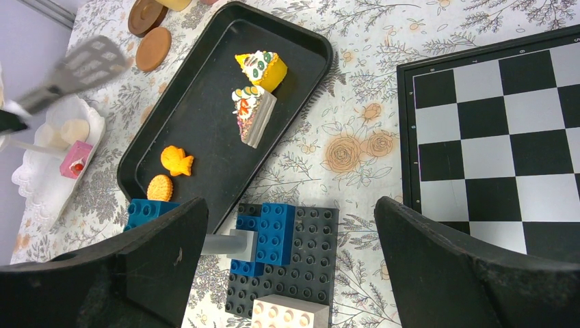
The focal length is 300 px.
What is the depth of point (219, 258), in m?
0.374
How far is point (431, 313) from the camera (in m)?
0.090
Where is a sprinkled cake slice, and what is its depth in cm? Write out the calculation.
Pixel: (254, 100)
Edge pixels: (240, 130), (259, 86)
Apparent size = √((259 − 240)² + (130 − 86)²) = 48 px
Physical size ≈ 6.0 cm
Depth = focal length × physical size / apparent size = 300 × 6.0 / 48 = 37.5 cm
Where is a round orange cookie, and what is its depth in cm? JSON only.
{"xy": [160, 189], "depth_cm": 43.6}
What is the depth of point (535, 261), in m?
0.069
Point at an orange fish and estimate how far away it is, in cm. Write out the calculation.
Pixel: (178, 163)
Edge pixels: (173, 176), (179, 148)
Apparent size = √((179 − 173)² + (176 − 148)²) = 29 px
Physical size ≈ 4.1 cm
Depth = focal length × physical size / apparent size = 300 × 4.1 / 29 = 42.4 cm
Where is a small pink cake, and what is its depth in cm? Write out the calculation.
Pixel: (73, 164)
Edge pixels: (66, 176), (86, 142)
Apparent size = √((86 − 66)² + (176 − 142)²) = 39 px
Physical size ≈ 7.1 cm
Depth = focal length × physical size / apparent size = 300 × 7.1 / 39 = 54.6 cm
